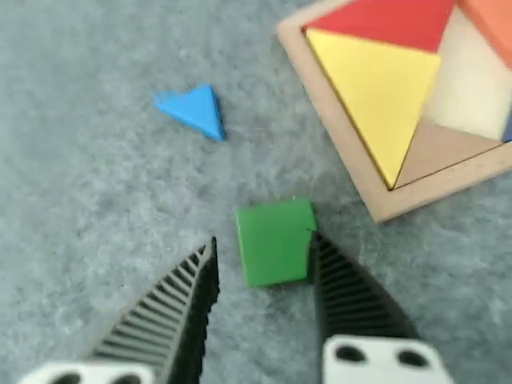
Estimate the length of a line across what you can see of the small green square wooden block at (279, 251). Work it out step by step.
True size: about 3.5 cm
Endpoints: (273, 204), (284, 281)
Size in pixels = sqrt((284 - 273)^2 + (281 - 204)^2) = 78 px
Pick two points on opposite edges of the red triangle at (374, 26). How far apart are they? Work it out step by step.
True size: about 6.8 cm
Endpoints: (305, 26), (445, 26)
Size in pixels = 445 - 305 = 140 px
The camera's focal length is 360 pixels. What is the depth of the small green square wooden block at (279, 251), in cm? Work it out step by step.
Depth = focal length * true size / size in pixels = 360 * 3.5 / 78 = 16.2 cm
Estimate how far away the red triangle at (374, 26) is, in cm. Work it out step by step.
Depth = focal length * true size / size in pixels = 360 * 6.8 / 140 = 17.5 cm
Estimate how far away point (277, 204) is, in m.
0.165
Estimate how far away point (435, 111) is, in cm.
16.5
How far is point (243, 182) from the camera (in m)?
0.184
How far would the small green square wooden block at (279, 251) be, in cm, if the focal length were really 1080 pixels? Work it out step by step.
Depth = focal length * true size / size in pixels = 1080 * 3.5 / 78 = 48.5 cm
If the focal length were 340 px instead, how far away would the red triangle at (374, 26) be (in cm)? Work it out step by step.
Depth = focal length * true size / size in pixels = 340 * 6.8 / 140 = 16.5 cm
